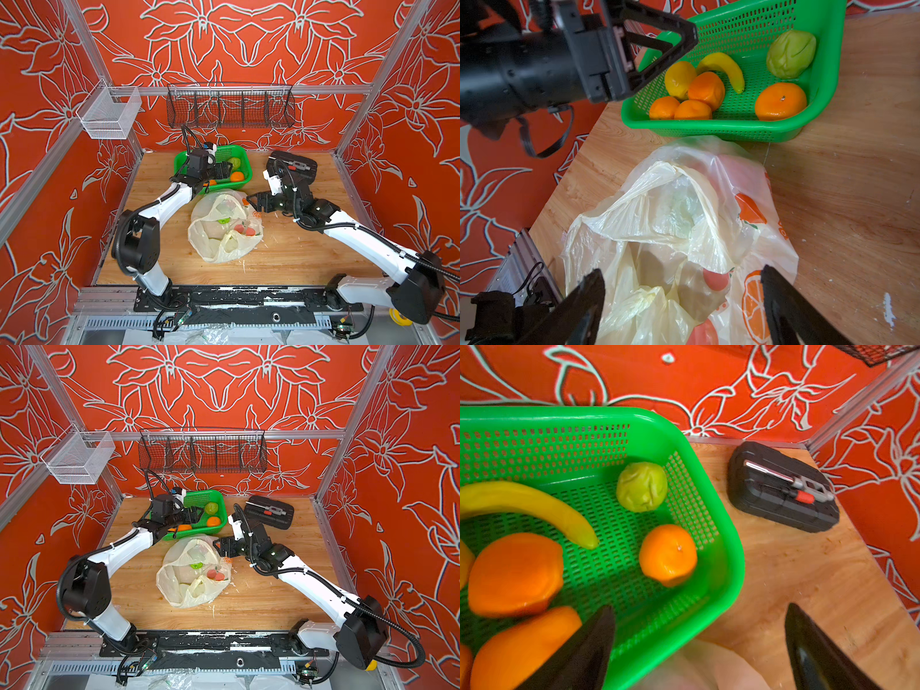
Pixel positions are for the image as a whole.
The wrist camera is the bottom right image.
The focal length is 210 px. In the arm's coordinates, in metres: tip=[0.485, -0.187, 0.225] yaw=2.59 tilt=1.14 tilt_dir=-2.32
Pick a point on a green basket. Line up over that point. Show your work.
Green basket: at (587, 417)
Going straight down, the gripper lands at: (636, 640)
Offset right in the image ≈ -0.101 m
Offset up in the image ≈ 0.209 m
Image right, in the arm's axes = (cos(yaw), sin(yaw)) = (cos(2.59), sin(2.59)) = (-0.852, 0.524)
Image up, in the arm's axes = (-sin(yaw), cos(yaw)) = (-0.524, -0.852)
Move = offset right × image right + offset up × image up = -0.101 × (-0.852, 0.524) + 0.209 × (-0.524, -0.852) = (-0.023, -0.231) m
New position = tip + move = (0.485, -0.187) + (-0.023, -0.231) = (0.462, -0.418) m
Length of the move = √((-0.023)² + (-0.231)²) = 0.232 m
Lined up to begin with (within 0.02 m)? 0.232 ≥ 0.02, so no
